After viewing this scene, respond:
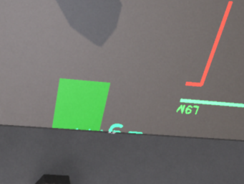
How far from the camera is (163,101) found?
0.201ft

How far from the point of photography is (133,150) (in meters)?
0.161

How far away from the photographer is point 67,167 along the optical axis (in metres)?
0.156

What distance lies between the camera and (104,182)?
0.164m

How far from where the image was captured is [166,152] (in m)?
0.166

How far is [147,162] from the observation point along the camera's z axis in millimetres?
166

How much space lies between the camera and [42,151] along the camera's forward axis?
149 millimetres
